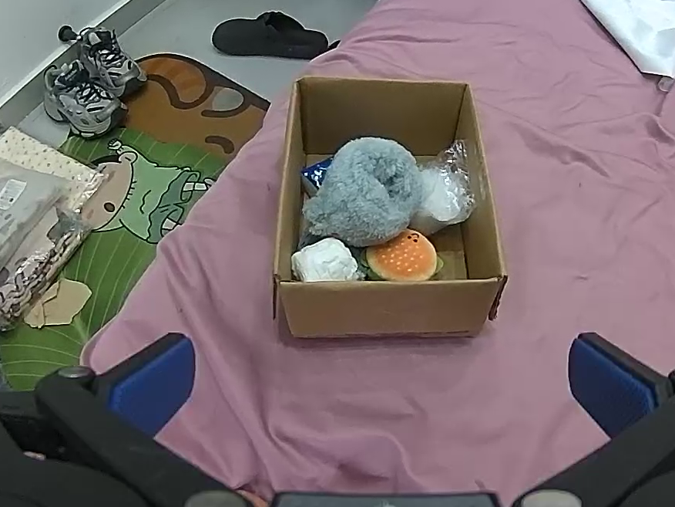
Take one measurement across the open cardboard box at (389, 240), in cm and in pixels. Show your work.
True size: about 22.0 cm
Edges: (389, 79), (389, 338)
Size in the image = 338 - 79 = 259 px
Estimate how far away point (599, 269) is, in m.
0.48
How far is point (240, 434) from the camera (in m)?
0.39
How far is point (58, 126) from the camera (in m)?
1.21
